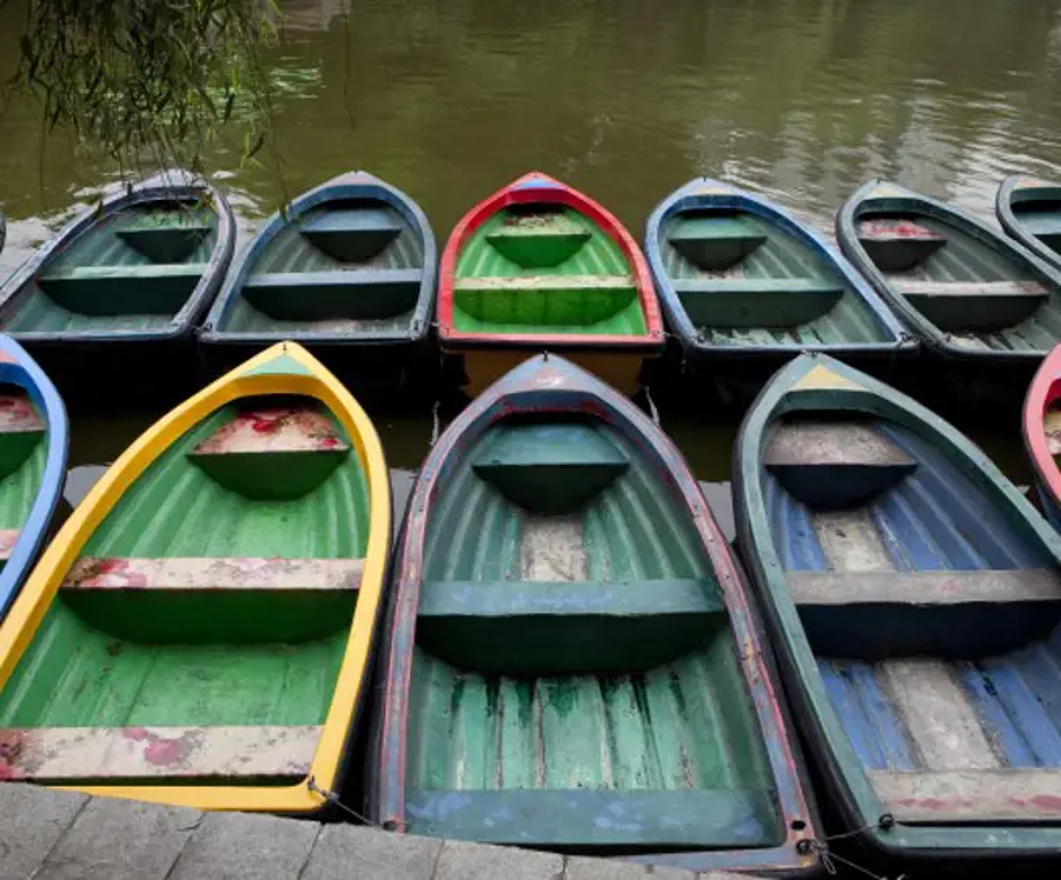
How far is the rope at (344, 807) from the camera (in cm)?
226.2
